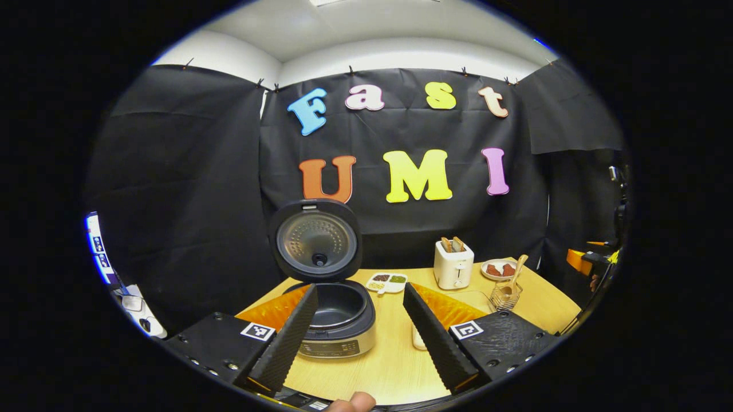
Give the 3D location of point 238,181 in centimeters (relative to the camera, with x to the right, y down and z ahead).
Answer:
(-66.0, -16.3, 78.2)

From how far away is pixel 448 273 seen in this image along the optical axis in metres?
0.529

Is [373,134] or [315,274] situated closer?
[315,274]

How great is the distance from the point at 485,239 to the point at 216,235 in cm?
134.0

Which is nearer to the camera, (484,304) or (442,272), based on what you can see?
(484,304)

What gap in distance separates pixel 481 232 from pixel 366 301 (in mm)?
751

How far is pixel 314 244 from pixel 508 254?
965 millimetres

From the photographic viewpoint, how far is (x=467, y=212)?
793 mm

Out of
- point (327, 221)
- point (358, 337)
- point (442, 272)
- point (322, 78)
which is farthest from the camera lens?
point (322, 78)

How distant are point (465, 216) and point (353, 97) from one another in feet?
3.070

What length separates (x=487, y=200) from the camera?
765mm

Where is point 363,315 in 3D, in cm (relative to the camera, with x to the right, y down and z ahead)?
(-0.3, 23.2, 29.6)

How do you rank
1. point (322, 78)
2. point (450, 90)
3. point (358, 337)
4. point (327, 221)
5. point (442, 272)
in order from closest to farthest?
point (358, 337), point (327, 221), point (442, 272), point (450, 90), point (322, 78)

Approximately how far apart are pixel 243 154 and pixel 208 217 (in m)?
0.433

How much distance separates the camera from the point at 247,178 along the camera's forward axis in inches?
32.62

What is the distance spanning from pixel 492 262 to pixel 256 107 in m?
1.601

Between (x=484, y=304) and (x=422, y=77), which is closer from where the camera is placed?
(x=484, y=304)

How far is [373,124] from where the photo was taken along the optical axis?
857 mm

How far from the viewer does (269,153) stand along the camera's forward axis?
91.6 centimetres

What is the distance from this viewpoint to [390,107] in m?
0.838

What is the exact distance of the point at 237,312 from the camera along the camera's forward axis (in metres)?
0.651

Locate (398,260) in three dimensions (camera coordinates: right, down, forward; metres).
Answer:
(0.166, 0.290, 0.863)

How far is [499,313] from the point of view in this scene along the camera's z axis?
0.065m
